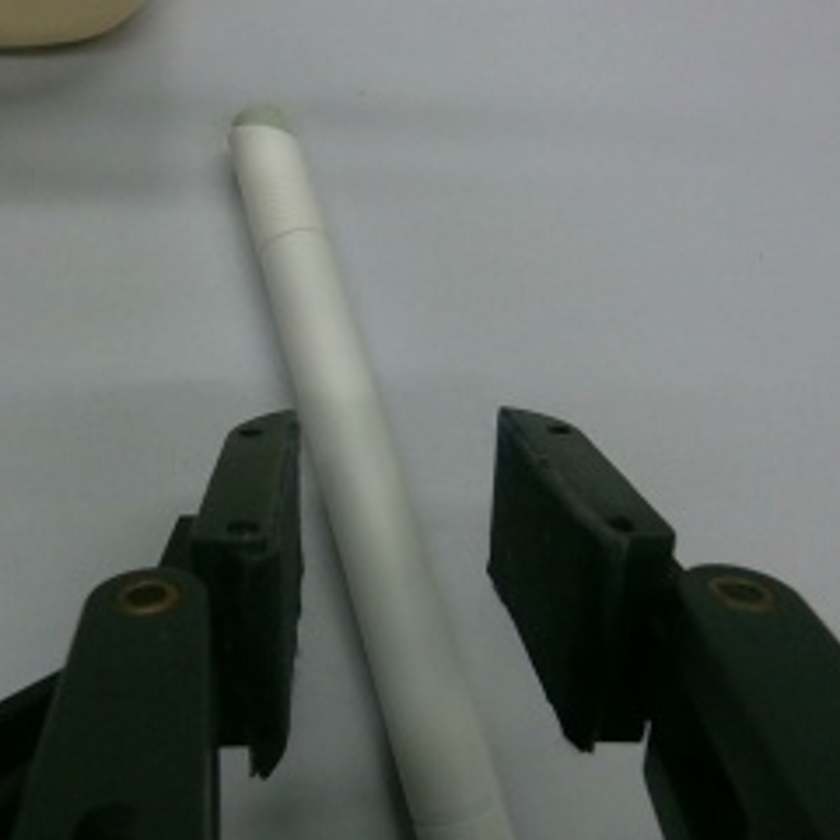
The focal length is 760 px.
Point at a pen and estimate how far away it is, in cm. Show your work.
Location: (344, 435)
Edges: (322, 491), (399, 469)
Size in the image = sqrt((399 - 322)^2 + (491 - 469)^2) = 80 px
Real size: about 1.3 cm
Distance from the camera = focal length * real size / size in the image = 760 * 1.3 / 80 = 12.3 cm
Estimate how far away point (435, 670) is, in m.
0.110
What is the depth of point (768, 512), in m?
0.135
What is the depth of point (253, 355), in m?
0.132
